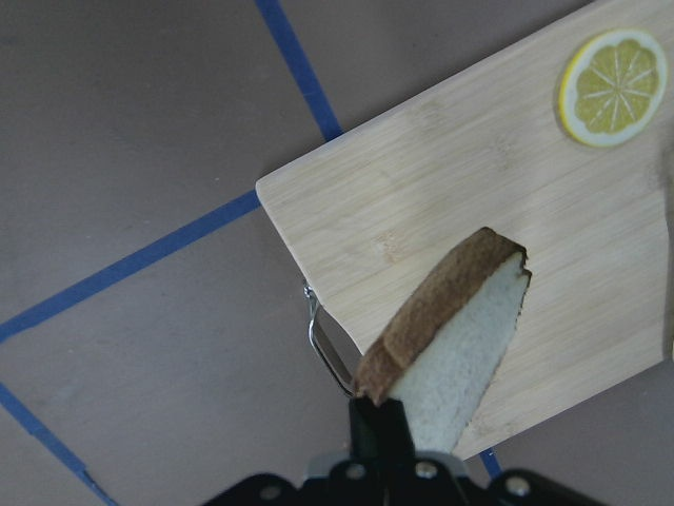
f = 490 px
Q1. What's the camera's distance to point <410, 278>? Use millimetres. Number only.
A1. 275

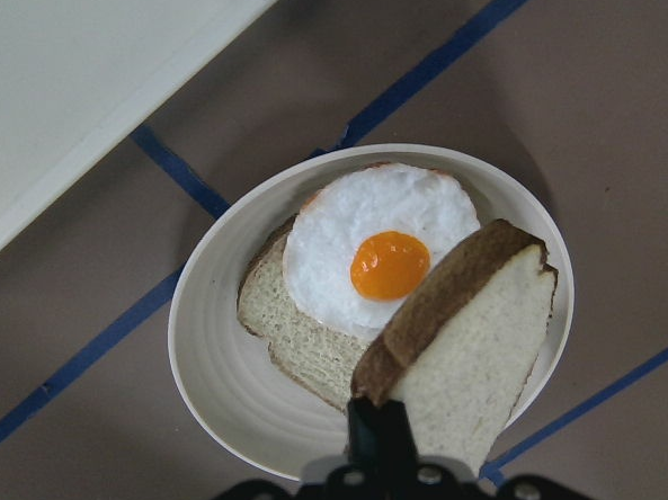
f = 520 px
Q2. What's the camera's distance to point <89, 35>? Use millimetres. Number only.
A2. 204

